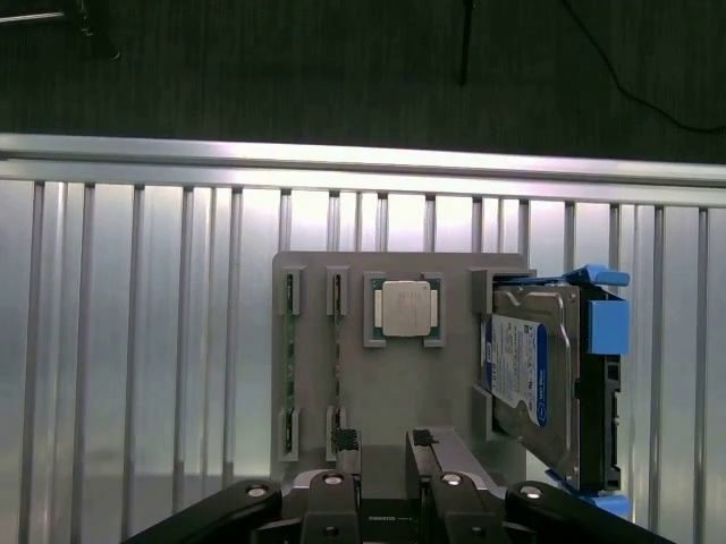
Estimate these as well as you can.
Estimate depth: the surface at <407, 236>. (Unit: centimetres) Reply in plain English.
Along the camera's viewing axis, the surface at <407, 236> is 37.0 cm out.
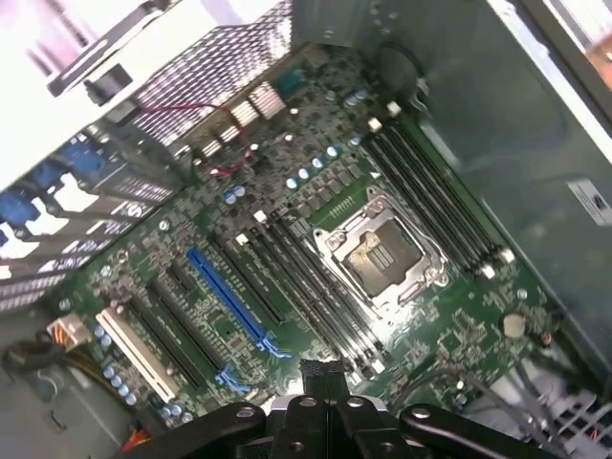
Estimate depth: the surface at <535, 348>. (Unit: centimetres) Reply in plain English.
Along the camera's viewing axis, the surface at <535, 348> is 31.9 cm out.
